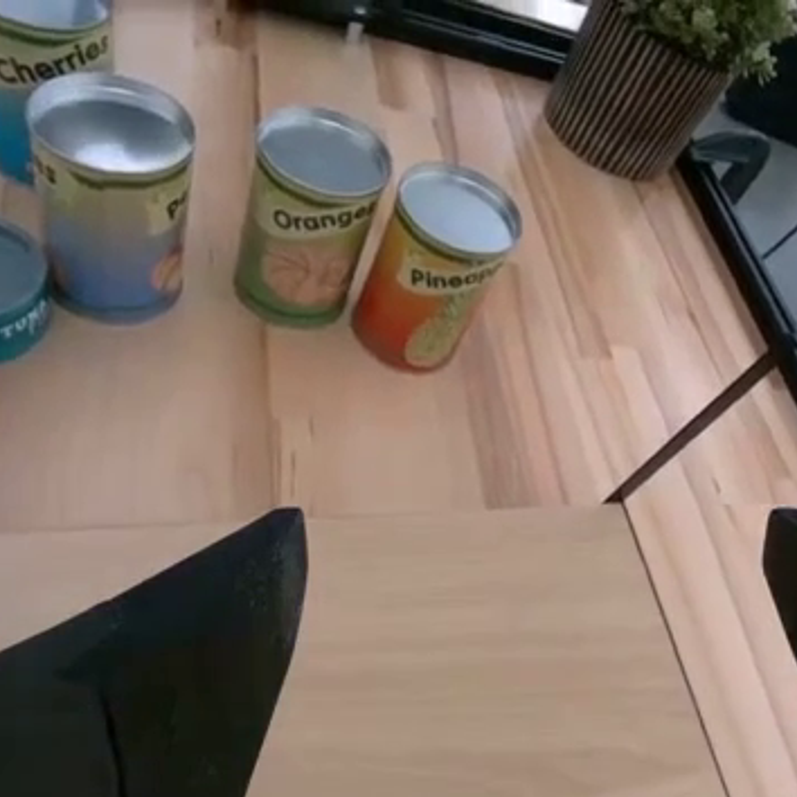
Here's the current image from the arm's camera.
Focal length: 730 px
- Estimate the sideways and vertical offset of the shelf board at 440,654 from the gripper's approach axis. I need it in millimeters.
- left: 26 millimeters; down: 140 millimeters
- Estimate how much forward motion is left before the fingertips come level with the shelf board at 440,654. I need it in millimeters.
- roughly 147 millimeters
